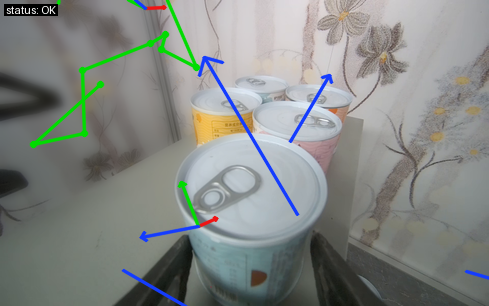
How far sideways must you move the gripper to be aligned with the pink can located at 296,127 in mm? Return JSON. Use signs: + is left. {"left_mm": -38}
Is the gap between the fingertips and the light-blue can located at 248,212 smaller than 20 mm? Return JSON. {"answer": false}
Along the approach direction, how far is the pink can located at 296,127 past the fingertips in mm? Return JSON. {"answer_mm": 68}
